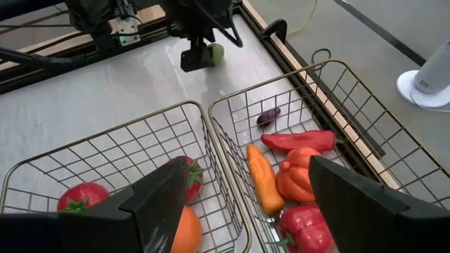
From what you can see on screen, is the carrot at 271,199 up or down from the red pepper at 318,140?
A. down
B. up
A
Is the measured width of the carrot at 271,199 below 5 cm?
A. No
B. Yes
B
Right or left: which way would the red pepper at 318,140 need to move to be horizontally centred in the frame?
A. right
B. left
B
